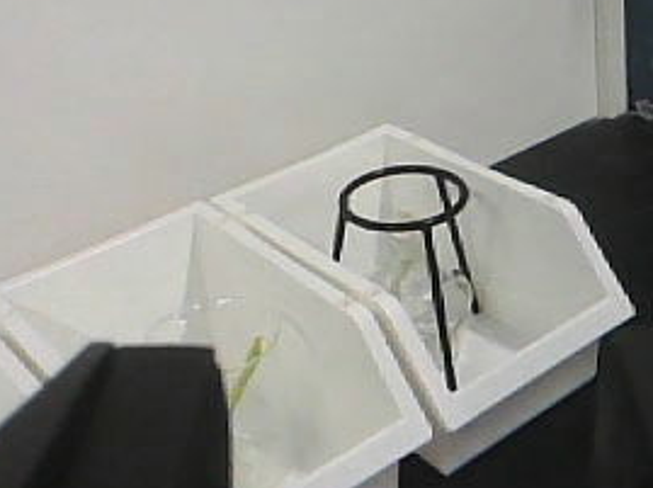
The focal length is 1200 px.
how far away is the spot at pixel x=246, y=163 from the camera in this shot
89.3 centimeters
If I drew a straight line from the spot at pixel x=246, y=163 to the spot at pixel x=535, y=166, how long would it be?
28.0 centimeters
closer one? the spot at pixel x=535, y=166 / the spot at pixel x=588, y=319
the spot at pixel x=588, y=319
